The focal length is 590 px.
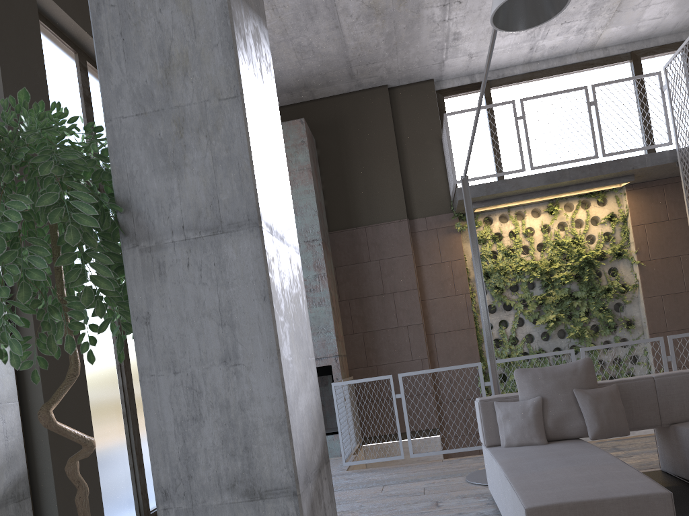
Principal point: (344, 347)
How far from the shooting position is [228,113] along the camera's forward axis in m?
1.60

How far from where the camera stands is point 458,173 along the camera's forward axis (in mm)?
8657

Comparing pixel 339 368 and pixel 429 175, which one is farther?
pixel 429 175

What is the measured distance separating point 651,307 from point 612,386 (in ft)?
15.4

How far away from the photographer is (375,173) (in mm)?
8555

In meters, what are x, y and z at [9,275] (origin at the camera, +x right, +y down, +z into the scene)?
(-0.88, -0.19, 1.54)

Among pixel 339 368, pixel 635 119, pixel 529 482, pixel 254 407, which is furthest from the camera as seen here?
pixel 635 119

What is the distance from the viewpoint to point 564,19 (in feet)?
24.5

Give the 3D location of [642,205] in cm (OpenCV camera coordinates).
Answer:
(410, -194, 812)

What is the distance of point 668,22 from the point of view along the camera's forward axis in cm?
794

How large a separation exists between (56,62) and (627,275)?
7355mm

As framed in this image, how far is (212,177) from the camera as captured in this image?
1.61 meters

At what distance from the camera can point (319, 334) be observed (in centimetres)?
782

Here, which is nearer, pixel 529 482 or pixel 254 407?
pixel 254 407

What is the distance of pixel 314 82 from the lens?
817 centimetres

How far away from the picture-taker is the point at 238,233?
5.24ft

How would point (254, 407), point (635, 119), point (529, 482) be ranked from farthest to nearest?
1. point (635, 119)
2. point (529, 482)
3. point (254, 407)

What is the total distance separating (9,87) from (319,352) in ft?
15.5

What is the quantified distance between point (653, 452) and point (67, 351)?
17.3ft

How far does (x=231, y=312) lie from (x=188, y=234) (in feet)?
0.81

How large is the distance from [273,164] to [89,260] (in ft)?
2.07

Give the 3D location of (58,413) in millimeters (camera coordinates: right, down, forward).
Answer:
(-1854, 433, 3822)

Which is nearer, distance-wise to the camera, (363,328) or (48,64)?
(48,64)
